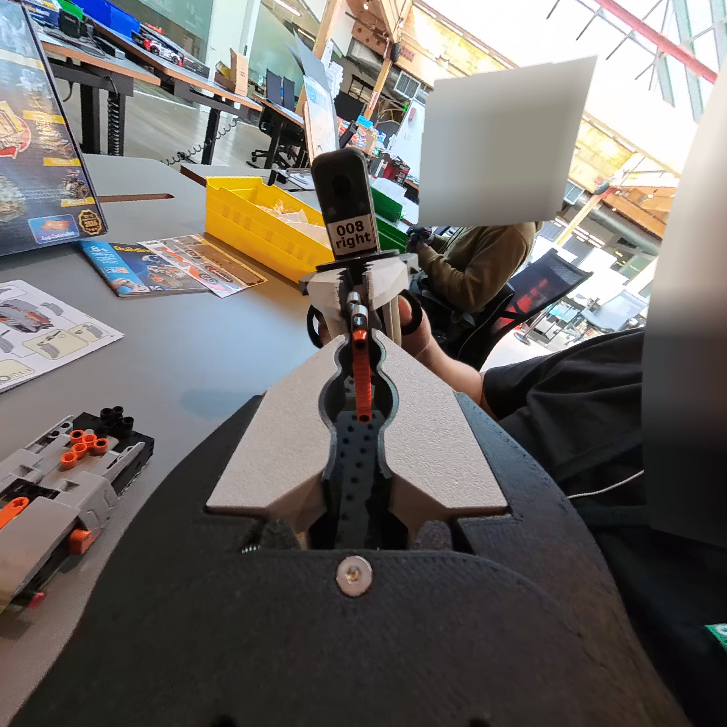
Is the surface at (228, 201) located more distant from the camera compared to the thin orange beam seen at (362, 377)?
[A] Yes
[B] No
[A] Yes

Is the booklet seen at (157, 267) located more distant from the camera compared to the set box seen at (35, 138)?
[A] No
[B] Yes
[B] Yes

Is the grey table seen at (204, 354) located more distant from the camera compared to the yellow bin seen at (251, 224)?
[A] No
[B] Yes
[A] No

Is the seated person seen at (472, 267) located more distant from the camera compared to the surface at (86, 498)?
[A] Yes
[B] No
[A] Yes

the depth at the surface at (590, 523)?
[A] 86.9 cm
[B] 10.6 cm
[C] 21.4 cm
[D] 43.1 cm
[C] 21.4 cm

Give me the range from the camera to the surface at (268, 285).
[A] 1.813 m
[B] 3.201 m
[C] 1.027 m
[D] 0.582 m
[D] 0.582 m

